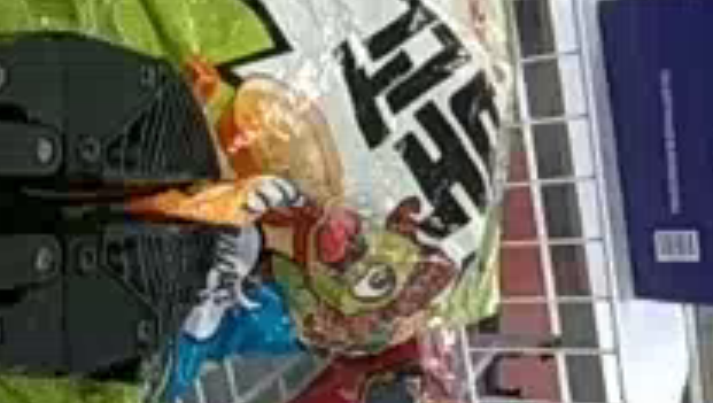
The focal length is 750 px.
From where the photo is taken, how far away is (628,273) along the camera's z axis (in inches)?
45.81

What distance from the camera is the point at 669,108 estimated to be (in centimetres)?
107.2

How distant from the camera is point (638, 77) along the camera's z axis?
108.8 cm

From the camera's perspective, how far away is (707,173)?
1.063 m

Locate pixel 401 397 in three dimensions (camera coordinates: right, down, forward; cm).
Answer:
(1.7, 7.2, 27.4)

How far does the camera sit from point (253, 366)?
1.612m

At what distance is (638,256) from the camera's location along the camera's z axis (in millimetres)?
1170

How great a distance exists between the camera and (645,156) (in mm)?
1119

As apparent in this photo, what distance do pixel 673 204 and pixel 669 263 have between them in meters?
0.098

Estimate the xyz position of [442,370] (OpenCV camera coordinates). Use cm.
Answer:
(3.7, 7.2, 31.5)

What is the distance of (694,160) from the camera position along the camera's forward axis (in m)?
1.072

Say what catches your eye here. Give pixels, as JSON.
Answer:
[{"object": "green snack bag", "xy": [308, 53]}]
